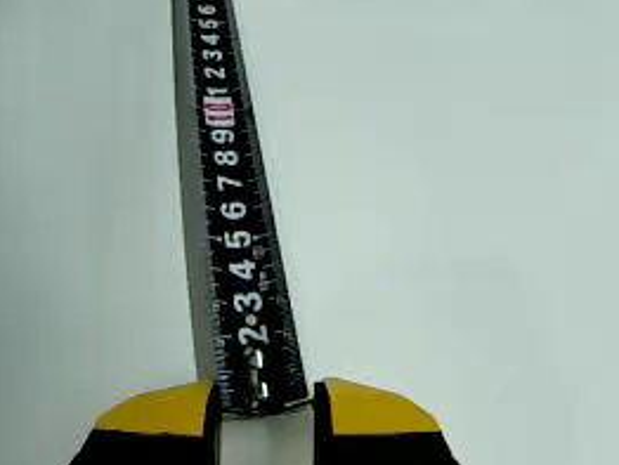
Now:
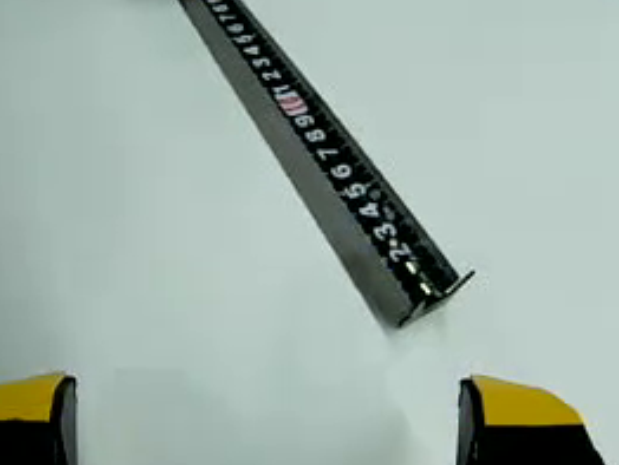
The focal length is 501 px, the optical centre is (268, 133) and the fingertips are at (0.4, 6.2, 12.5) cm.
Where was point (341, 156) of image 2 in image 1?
[242, 192]
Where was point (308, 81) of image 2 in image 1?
[249, 90]
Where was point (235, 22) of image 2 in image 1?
[210, 3]
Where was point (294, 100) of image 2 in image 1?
[225, 108]
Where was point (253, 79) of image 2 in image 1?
[191, 73]
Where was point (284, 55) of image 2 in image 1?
[240, 53]
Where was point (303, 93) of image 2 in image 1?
[239, 102]
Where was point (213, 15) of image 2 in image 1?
out of view
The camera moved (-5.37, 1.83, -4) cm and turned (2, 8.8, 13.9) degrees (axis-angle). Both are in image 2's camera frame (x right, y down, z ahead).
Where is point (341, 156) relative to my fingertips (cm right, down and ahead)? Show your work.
Match in image 1: (242, 192)
Lens distortion: small
Corrected for the turn = (242, 192) rotated by (-2, -8.8, -13.9) degrees = (182, 225)
Parallax in x = 182 - 341 = -159 px
Pixels from centre = 182 - 268 = -86 px
Depth = (focal length × move right - pixels from centre × move ahead) / parallax = (501 × (-5.37) - (-86) × (-4)) / (-159) = (-2690.37 - 344) / (-159) = -3034.37 / (-159) = 19.1 cm
Right of the camera = (x - centre x) × depth / focal length = (341 - 268) × 19.1 / 501 = 2.8 cm
Down from the camera = (y - centre y) × depth / focal length = (156 - 133) × 19.1 / 501 = 0.9 cm
Offset = (right, down, depth) - fingertips = (2.8, 0.9, 19.1) - (0.4, 6.2, 12.5) = (2.4, -5.3, 6.6) cm
Between the fingers? no
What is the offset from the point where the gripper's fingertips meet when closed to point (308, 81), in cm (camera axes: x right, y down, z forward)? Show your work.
Match in image 1: (249, 90)
Lens distortion: small
Corrected for the turn = (249, 90) rotated by (-2, -8.8, -13.9) degrees = (164, 122)
Parallax in x = 164 - 308 = -144 px
Pixels from centre = 164 - 268 = -104 px
Depth = (focal length × move right - pixels from centre × move ahead) / parallax = (501 × (-5.37) - (-104) × (-4)) / (-144) = (-2690.37 - 416) / (-144) = -3106.37 / (-144) = 21.6 cm
Right of the camera = (x - centre x) × depth / focal length = (308 - 268) × 21.6 / 501 = 1.7 cm
Down from the camera = (y - centre y) × depth / focal length = (81 - 133) × 21.6 / 501 = -2.2 cm
Offset = (right, down, depth) - fingertips = (1.7, -2.2, 21.6) - (0.4, 6.2, 12.5) = (1.3, -8.4, 9.1) cm
Between the fingers? no
